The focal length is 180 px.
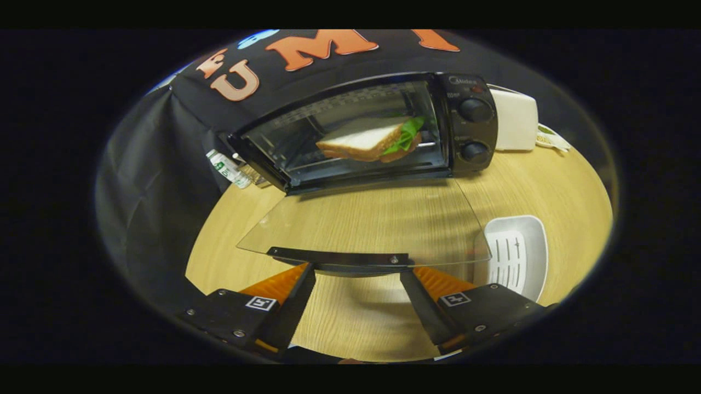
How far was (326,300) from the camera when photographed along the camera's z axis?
0.687 ft

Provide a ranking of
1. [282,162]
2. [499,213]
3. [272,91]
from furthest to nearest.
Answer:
[272,91], [282,162], [499,213]

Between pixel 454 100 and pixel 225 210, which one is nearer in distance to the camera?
pixel 454 100

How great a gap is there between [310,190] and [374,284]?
225 millimetres

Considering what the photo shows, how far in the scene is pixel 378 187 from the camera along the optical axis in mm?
296

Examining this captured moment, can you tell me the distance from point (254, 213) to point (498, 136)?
0.592 meters

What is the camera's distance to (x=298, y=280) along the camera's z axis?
11.3 centimetres

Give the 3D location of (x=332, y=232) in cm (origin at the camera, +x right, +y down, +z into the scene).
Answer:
(-3.7, 5.2, 28.0)

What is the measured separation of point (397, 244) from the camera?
0.220 m

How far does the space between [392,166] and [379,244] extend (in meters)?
0.134

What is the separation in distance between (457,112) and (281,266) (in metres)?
0.362

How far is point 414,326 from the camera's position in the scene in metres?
0.148

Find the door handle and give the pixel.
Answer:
[338, 256]

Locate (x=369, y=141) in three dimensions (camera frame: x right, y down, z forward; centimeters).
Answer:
(1.7, -8.7, 20.4)

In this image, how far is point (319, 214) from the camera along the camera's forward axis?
31.7 cm

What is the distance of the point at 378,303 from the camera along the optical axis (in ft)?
0.603

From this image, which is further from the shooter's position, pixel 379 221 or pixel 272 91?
pixel 272 91

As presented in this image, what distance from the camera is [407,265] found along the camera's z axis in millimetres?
126
